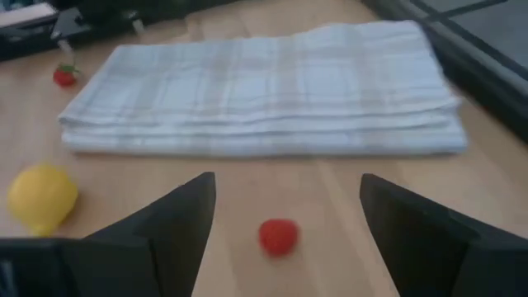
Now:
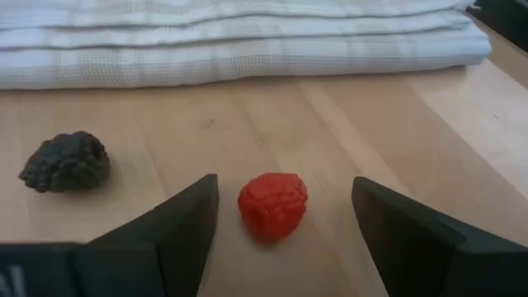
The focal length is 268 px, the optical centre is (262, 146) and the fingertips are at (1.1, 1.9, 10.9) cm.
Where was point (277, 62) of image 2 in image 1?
[299, 147]
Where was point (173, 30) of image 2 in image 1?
[239, 126]
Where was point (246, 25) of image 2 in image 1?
[281, 124]
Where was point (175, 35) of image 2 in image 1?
[240, 129]
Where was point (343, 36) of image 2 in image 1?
[347, 131]
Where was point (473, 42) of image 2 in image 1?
[452, 137]
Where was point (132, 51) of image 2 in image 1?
[217, 137]
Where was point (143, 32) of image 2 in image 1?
[223, 126]
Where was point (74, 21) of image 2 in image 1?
[191, 119]
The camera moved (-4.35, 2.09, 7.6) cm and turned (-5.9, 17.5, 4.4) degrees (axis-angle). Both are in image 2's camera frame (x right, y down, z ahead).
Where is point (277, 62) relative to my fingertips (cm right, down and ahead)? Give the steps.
Same point in image 1: (299, 147)
Lens distortion: small
Corrected for the turn = (299, 147) rotated by (5.9, -17.5, -4.4) degrees = (215, 119)
Shift in x = 215 − 277 = -62 px
Pixels from centre = 215 − 262 = -47 px
Depth = (focal length × move right − pixels from centre × move ahead) ÷ shift = (268 × (-4.35) − (-47) × 7.6) ÷ (-62) = (-1165.8 − (-357.2)) ÷ (-62) = -808.6 ÷ (-62) = 13.0 cm
Right of the camera = (x − centre x) × depth ÷ focal length = (277 − 262) × 13.0 ÷ 268 = 0.7 cm
Down from the camera = (y − centre y) × depth ÷ focal length = (62 − 146) × 13.0 ÷ 268 = -4.1 cm
From the fingertips = (right, down, depth) − fingertips = (0.7, -4.1, 13.0) − (1.1, 1.9, 10.9) = (-0.4, -6.0, 2.1) cm
Between the fingers? no
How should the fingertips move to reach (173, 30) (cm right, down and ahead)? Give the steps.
Same point in image 1: (239, 126)
Lens distortion: small
Corrected for the turn = (239, 126) rotated by (5.9, -17.5, -4.4) degrees = (148, 100)
Shift in y = 100 − 30 = 70 px
Pixels from centre = 100 − 146 = -46 px
Depth = (focal length × move down − pixels from centre × move ahead) ÷ shift = (268 × 2.09 − (-46) × 7.6) ÷ 70 = (560.12 − (-349.6)) ÷ 70 = 909.72 ÷ 70 = 13.0 cm
Right of the camera = (x − centre x) × depth ÷ focal length = (173 − 262) × 13.0 ÷ 268 = -4.3 cm
Down from the camera = (y − centre y) × depth ÷ focal length = (30 − 146) × 13.0 ÷ 268 = -5.6 cm
From the fingertips = (right, down, depth) − fingertips = (-4.3, -5.6, 13.0) − (1.1, 1.9, 10.9) = (-5.4, -7.5, 2.1) cm
Between the fingers? no
